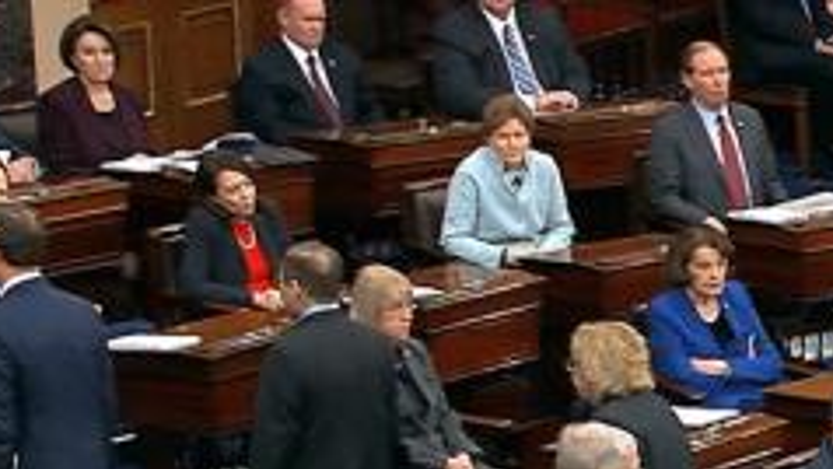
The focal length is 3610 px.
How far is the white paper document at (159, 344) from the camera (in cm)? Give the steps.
Edges: (107, 342), (201, 342)
Physical size ~ 26.6 cm
Size in pixels = 201 - 107 = 94 px
Distance = focal length * physical size / size in pixels = 3610 * 26.6 / 94 = 1021.6 cm
